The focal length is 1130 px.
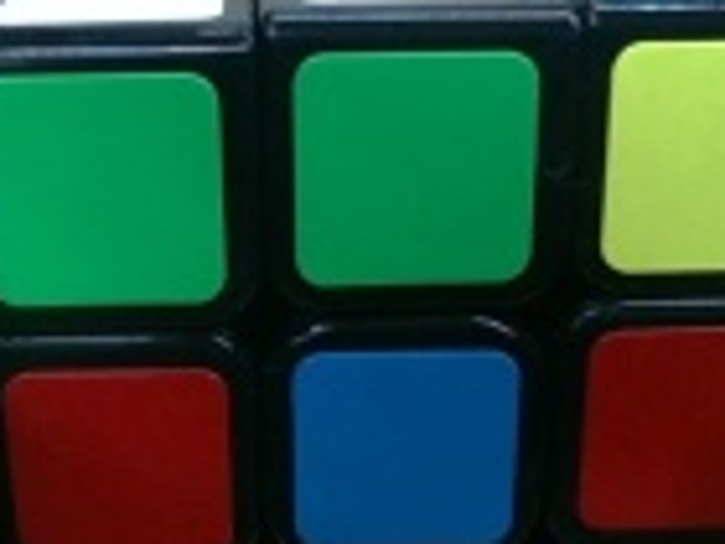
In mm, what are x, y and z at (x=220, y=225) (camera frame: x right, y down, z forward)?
(-9, -3, 72)

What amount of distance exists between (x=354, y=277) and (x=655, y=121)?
2.2 cm

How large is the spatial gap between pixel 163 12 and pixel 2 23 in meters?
0.010

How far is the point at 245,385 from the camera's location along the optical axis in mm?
76

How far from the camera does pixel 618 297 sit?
3.03 inches

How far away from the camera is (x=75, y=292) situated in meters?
0.073

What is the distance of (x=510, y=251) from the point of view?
7.5 centimetres

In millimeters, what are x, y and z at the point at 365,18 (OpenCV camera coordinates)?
(0, -16, 69)

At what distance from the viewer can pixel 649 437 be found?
3.16 inches

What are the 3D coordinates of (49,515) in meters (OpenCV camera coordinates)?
(-0.022, 0.017, 0.078)

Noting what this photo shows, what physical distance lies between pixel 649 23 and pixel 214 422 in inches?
1.50

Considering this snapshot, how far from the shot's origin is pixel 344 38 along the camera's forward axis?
0.224 feet

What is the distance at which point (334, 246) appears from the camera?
73mm

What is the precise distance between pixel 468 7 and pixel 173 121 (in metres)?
0.020

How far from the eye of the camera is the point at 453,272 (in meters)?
0.075

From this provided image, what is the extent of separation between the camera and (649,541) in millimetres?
83

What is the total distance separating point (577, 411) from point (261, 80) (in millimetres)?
31
